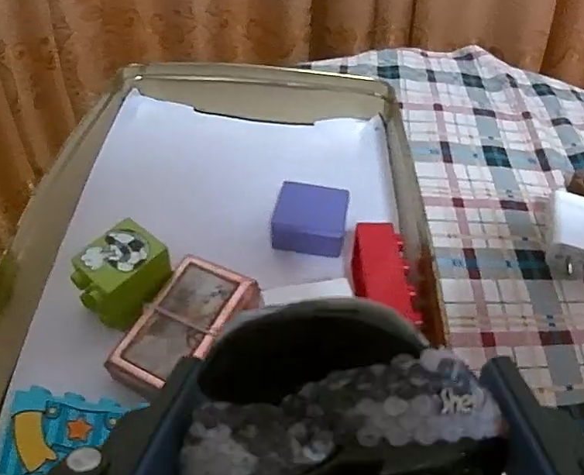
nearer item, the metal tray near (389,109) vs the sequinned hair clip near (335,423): the sequinned hair clip
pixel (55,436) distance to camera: 15 cm
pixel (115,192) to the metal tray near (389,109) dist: 19 cm
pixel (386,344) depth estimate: 9 cm
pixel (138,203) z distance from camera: 28 cm
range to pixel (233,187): 29 cm
